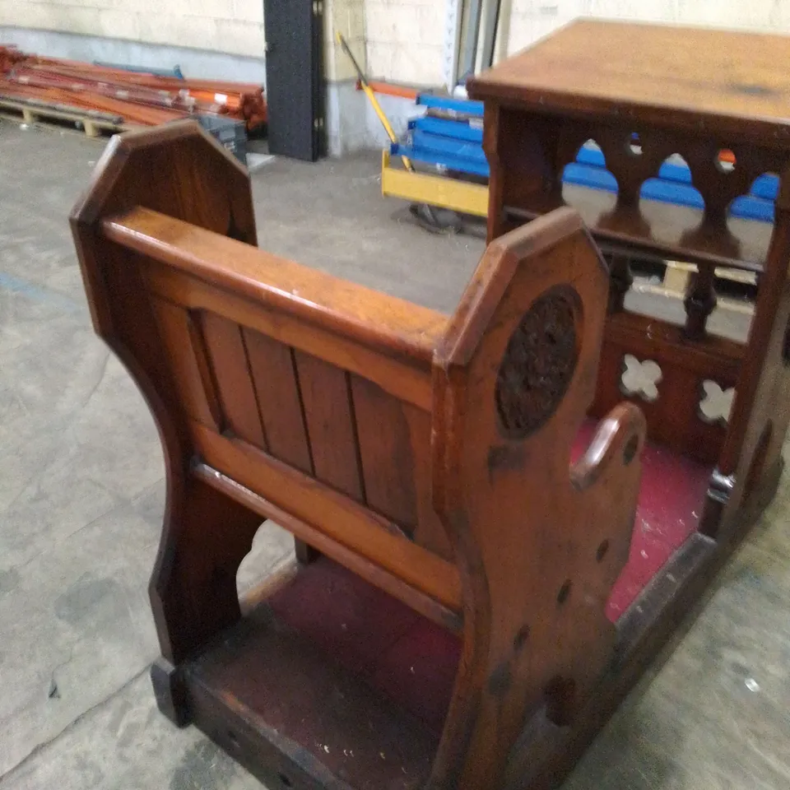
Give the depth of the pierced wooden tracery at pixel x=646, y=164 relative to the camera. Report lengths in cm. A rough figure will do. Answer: Approx. 232 centimetres
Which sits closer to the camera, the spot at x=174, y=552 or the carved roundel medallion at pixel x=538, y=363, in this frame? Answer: The carved roundel medallion at pixel x=538, y=363
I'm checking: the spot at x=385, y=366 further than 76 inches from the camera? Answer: No
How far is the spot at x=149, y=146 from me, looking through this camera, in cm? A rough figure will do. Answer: Approx. 170 centimetres
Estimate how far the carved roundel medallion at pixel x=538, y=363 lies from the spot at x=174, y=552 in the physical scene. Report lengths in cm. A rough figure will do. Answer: Approx. 79 centimetres
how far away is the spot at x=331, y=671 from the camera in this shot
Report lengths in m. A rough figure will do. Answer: Approx. 2.04 metres
